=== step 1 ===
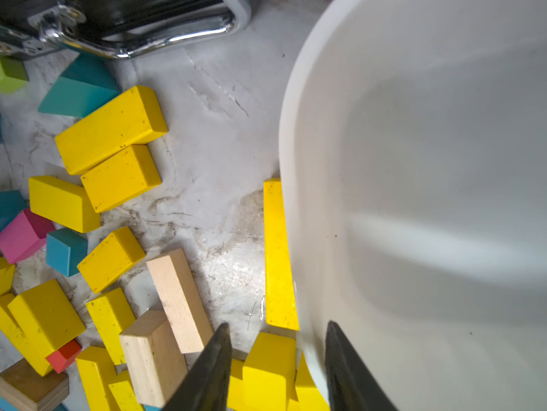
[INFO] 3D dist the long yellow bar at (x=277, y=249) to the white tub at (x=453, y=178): 10.0 cm
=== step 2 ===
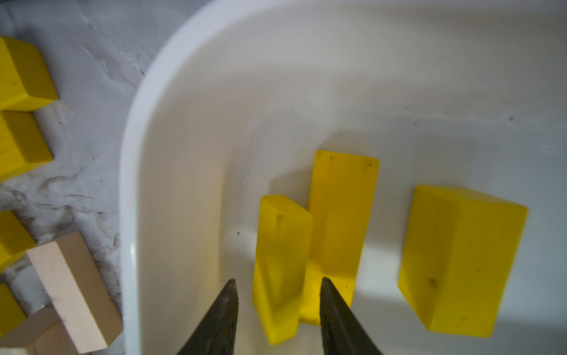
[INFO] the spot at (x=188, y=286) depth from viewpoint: 8.1 cm
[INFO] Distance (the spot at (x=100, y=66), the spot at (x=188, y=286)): 12.1 cm
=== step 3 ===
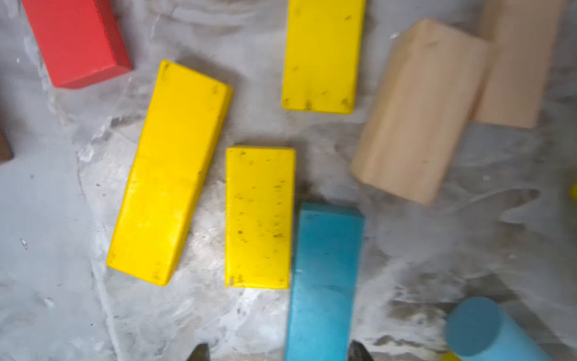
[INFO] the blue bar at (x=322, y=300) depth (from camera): 14.6 cm
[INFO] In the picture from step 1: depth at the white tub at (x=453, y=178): 11.5 cm
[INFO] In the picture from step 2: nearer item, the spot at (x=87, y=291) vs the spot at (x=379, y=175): the spot at (x=379, y=175)
